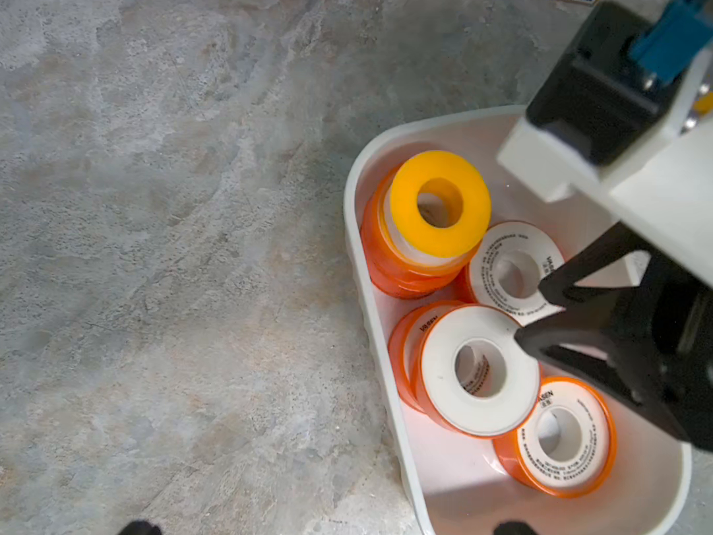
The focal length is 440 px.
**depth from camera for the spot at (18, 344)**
approximately 261 millimetres

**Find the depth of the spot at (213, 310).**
approximately 287 millimetres

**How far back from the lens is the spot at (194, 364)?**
approximately 278 millimetres

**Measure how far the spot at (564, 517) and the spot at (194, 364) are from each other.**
approximately 246 millimetres

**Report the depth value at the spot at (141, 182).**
approximately 296 millimetres

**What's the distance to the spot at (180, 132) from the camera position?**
approximately 308 millimetres

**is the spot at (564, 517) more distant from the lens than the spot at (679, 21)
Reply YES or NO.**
YES

